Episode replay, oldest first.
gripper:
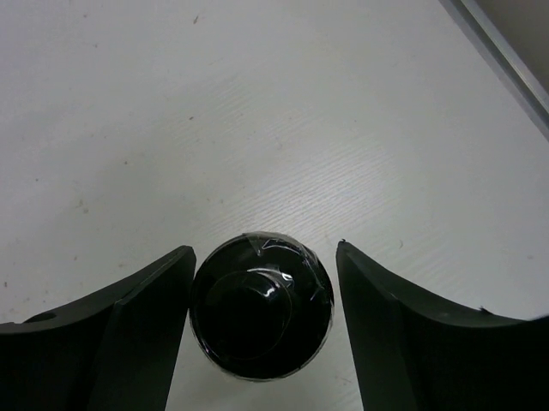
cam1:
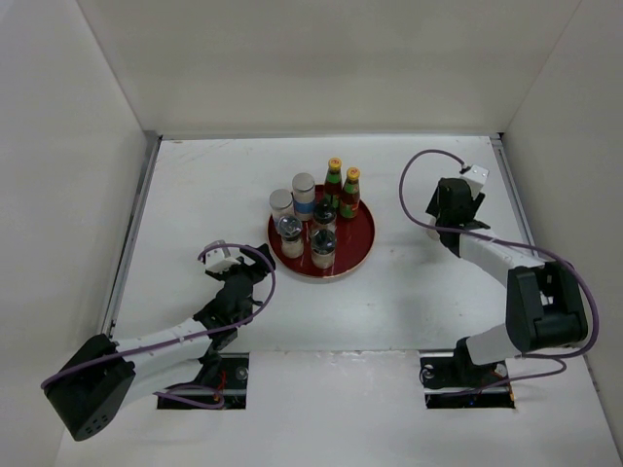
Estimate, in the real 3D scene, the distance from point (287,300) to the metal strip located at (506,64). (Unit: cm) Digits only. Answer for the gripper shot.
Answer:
29.1
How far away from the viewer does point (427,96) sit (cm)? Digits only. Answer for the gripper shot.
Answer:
26.7
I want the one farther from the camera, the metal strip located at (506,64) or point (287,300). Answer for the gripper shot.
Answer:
metal strip located at (506,64)
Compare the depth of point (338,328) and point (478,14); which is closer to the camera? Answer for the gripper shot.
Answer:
point (338,328)
